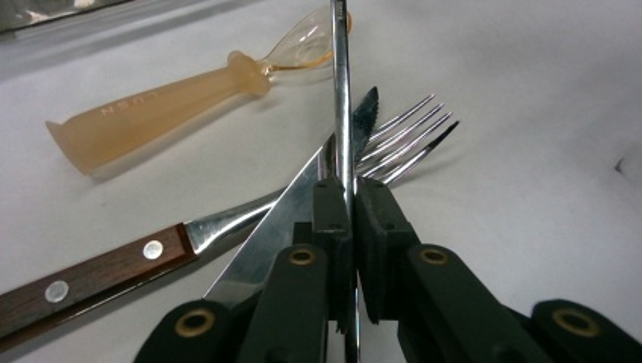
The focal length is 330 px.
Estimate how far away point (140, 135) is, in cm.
12.5
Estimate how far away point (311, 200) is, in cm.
10.0
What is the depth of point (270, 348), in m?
0.047
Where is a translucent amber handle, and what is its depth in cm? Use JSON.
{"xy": [100, 133], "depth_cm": 11.9}
